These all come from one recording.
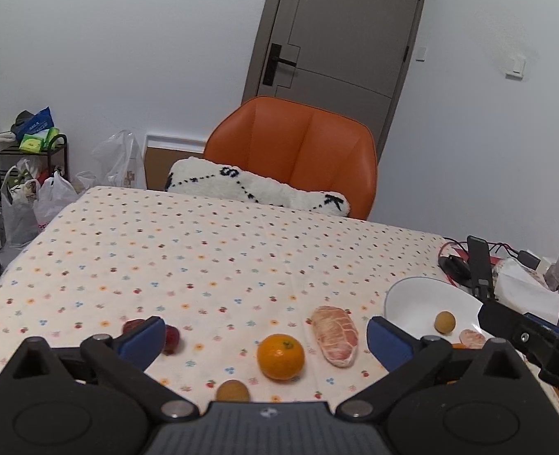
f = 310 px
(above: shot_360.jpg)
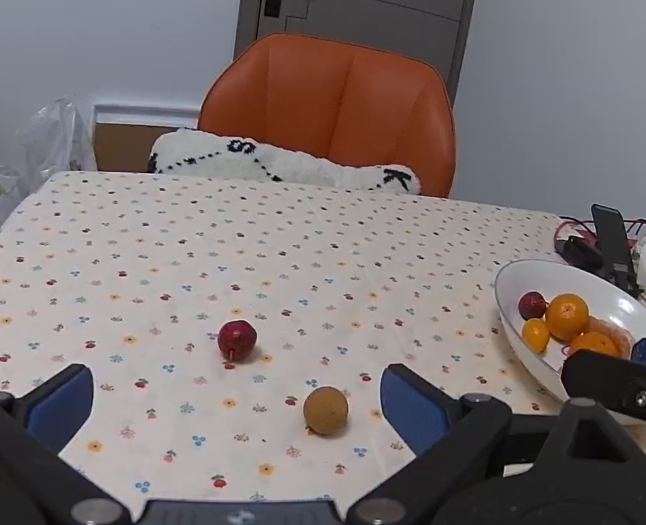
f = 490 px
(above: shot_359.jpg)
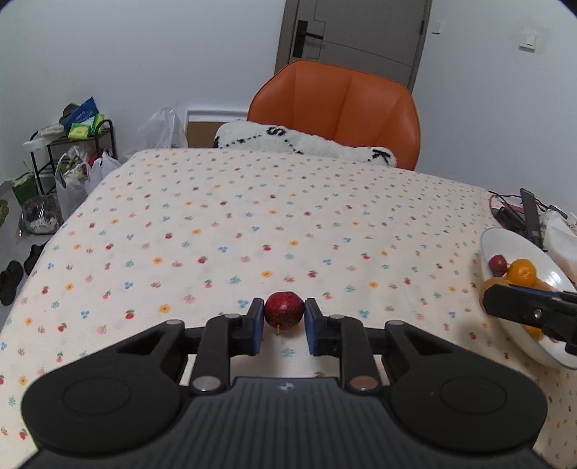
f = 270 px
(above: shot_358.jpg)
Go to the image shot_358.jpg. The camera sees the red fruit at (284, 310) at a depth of 5.8 inches.
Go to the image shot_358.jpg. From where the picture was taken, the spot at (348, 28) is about 44.8 inches away.
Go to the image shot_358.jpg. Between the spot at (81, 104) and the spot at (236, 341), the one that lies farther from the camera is the spot at (81, 104).
